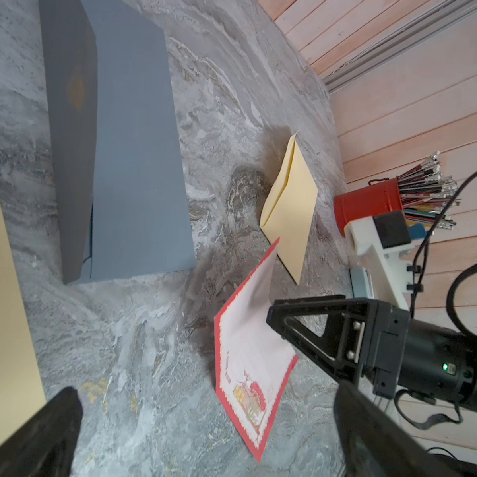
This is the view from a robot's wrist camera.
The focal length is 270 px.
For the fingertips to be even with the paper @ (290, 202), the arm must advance 0.326 meters.
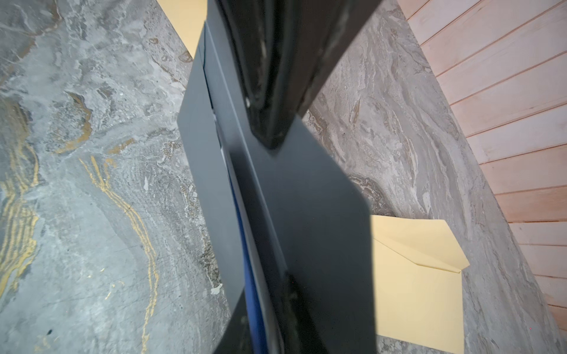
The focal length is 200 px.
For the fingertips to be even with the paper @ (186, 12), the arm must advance 0.230 meters.
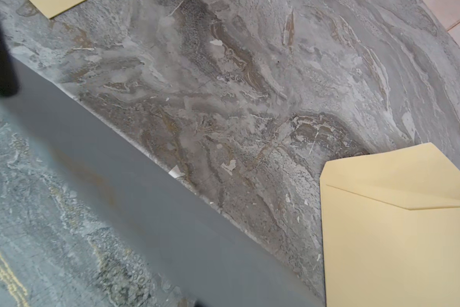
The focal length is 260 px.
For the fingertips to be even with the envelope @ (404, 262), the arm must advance 0.123 meters.
